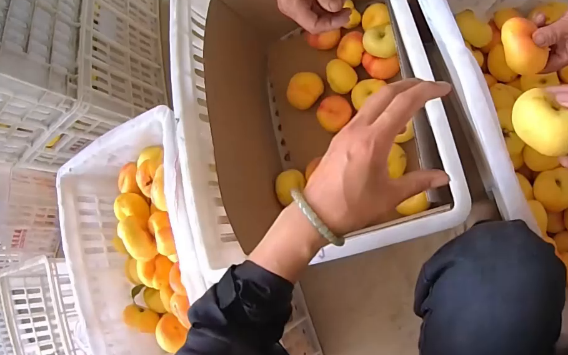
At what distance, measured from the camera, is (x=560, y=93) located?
0.262 m

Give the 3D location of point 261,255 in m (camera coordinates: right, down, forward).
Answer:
(-0.020, 0.062, 0.309)

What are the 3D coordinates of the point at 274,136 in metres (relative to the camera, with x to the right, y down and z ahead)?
(-0.020, -0.084, 0.798)

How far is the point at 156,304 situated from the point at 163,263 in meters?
0.134

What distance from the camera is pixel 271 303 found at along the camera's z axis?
298 mm

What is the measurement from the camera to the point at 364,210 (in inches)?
11.05

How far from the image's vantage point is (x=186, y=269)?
54.1cm

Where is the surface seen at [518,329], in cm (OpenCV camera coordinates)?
(15.9, 11.3, 22.0)

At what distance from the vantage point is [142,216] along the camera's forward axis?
627mm

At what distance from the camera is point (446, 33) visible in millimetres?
375

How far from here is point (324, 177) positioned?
11.44 inches

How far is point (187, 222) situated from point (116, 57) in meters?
0.511

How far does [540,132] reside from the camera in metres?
0.264

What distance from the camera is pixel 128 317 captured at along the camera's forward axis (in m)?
0.700
